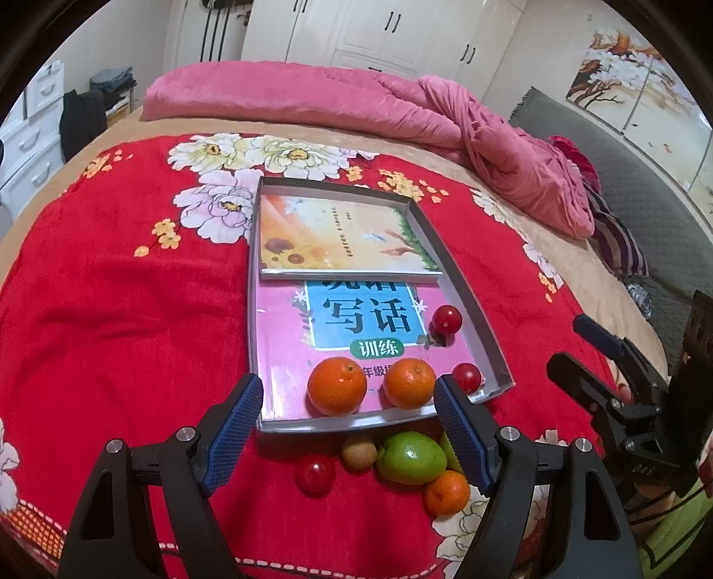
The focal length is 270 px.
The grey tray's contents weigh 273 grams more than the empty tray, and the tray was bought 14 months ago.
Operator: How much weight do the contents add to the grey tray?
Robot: The contents add 273 grams to the tray.
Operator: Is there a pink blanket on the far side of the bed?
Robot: Yes, there is.
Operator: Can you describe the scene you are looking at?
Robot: I'm looking at a bed with a red floral cloth spread over it, and a grey tray on the cloth holds books and some round fruits. More fruits lie on the cloth in front of the tray, and my dark gripper fingers reach in from the bottom. Behind are a rolled pink blanket and white cabinets, with another dark gripper visible on the right.
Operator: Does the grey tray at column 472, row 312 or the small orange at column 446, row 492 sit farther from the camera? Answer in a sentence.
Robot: The grey tray is farther.
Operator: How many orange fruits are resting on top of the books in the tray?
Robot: Two.
